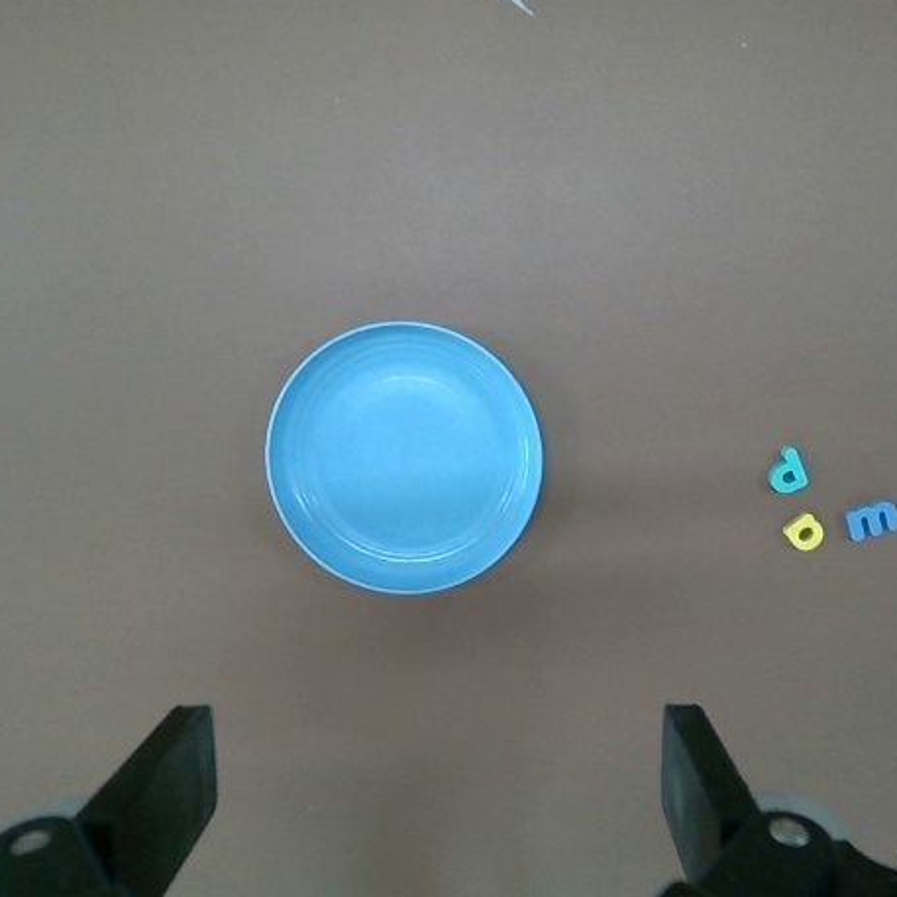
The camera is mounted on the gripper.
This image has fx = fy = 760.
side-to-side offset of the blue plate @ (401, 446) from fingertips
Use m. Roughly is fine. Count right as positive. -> -0.05
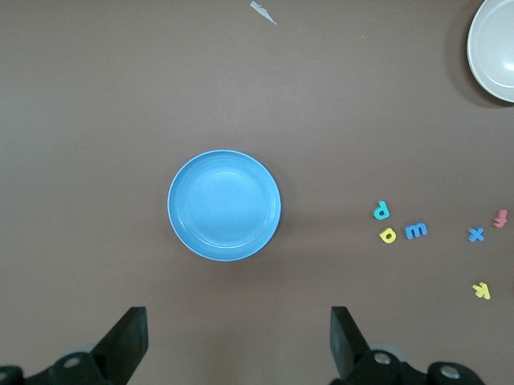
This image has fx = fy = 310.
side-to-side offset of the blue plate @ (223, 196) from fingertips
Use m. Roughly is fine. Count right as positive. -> -0.05
